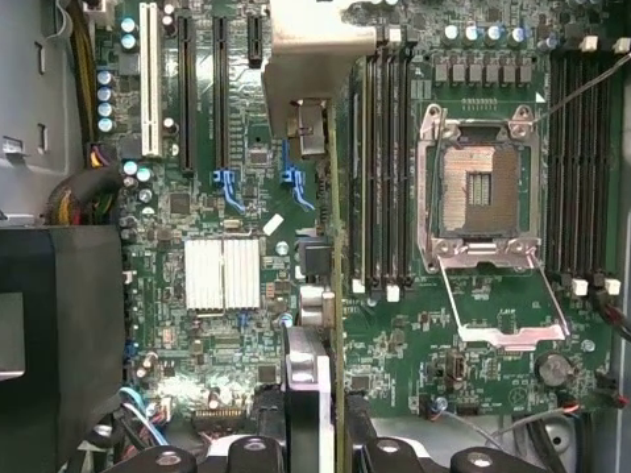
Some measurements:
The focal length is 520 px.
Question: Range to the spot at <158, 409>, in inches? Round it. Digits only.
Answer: 12

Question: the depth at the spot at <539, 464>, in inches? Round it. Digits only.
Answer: 14

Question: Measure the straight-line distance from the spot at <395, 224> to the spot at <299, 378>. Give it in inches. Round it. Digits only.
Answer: 8

